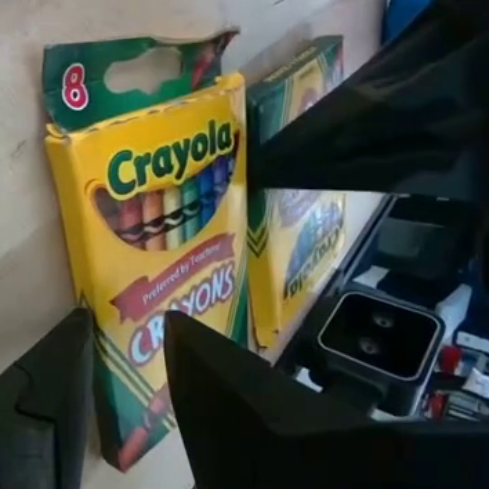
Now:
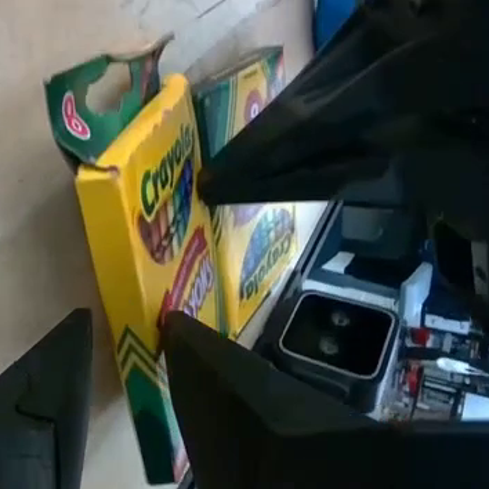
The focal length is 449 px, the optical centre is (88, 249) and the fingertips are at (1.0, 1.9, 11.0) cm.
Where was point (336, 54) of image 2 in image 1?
[412, 41]
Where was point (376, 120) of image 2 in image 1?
[450, 113]
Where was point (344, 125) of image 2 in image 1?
[417, 113]
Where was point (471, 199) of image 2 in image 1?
out of view
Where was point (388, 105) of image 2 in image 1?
[468, 96]
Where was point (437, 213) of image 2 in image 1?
out of view
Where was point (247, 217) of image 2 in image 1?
[296, 217]
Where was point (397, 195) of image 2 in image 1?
[465, 191]
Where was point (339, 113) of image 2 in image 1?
[415, 99]
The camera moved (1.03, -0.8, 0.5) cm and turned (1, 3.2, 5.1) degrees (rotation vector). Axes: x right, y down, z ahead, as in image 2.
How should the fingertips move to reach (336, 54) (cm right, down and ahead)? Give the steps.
Same point in image 1: (412, 41)
Lens distortion: small, but there's too little parallax to triangulate reliably
Depth ~ 12.4 cm
Right of the camera = (x - centre x) * depth / focal length = (336 - 88) * 12.4 / 449 = 6.8 cm
Down from the camera = (y - centre y) * depth / focal length = (54 - 249) * 12.4 / 449 = -5.4 cm
From the fingertips = (right, down, depth) - fingertips = (6.8, -5.4, 12.4) - (1.0, 1.9, 11.0) = (5.8, -7.3, 1.4) cm
Between the fingers? no
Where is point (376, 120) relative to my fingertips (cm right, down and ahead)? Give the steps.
Same point in image 1: (450, 113)
Lens distortion: small
Corrected for the turn = (450, 113) rotated by (-1, -3.2, -5.1) degrees = (396, 98)
Disparity in y = 98 - 120 = -22 px
Pixels from centre = 98 - 249 = -151 px
Depth = (focal length * move down - pixels from centre * move ahead) / disparity = (449 * (-0.8) - (-151) * 0.5) / (-22) = (-359.2 - (-75.5)) / (-22) = -283.7 / (-22) = 12.9 cm
Right of the camera = (x - centre x) * depth / focal length = (376 - 88) * 12.9 / 449 = 8.3 cm
Down from the camera = (y - centre y) * depth / focal length = (120 - 249) * 12.9 / 449 = -3.7 cm
From the fingertips = (right, down, depth) - fingertips = (8.3, -3.7, 12.9) - (1.0, 1.9, 11.0) = (7.3, -5.6, 1.9) cm
Between the fingers? no
